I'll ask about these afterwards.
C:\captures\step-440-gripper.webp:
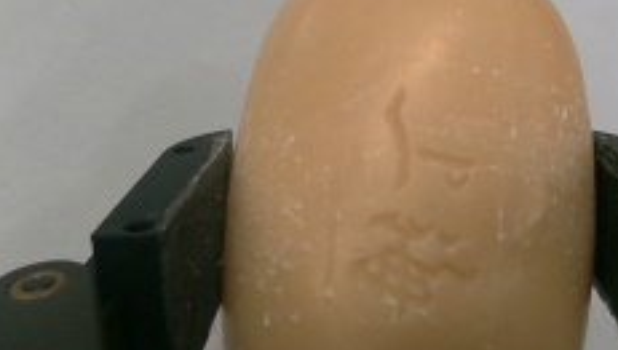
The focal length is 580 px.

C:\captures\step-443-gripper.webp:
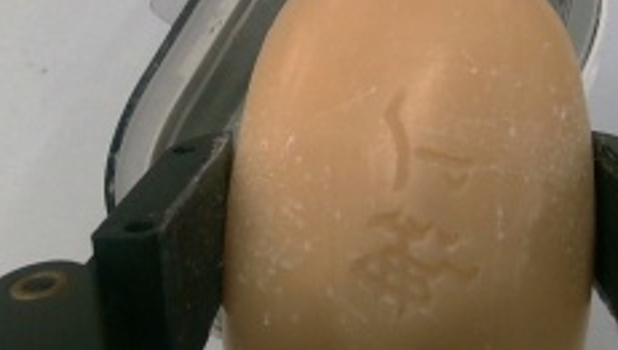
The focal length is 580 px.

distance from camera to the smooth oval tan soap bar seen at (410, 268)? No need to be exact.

3 in

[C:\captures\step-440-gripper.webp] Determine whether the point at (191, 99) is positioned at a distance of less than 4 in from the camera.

no

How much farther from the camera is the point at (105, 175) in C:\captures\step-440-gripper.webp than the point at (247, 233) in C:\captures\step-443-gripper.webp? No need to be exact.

3 in

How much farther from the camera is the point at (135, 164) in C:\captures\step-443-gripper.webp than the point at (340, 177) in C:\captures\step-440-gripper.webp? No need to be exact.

2 in

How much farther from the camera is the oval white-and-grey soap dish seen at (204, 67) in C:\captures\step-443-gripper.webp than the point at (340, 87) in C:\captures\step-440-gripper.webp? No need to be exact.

2 in

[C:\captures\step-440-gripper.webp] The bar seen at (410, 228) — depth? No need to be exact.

3 in

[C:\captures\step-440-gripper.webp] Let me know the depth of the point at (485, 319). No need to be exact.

3 in

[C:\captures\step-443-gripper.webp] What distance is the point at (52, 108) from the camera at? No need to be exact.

8 in

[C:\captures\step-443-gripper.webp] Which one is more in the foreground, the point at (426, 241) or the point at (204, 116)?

the point at (426, 241)

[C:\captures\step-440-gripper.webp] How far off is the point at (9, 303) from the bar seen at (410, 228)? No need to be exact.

2 in

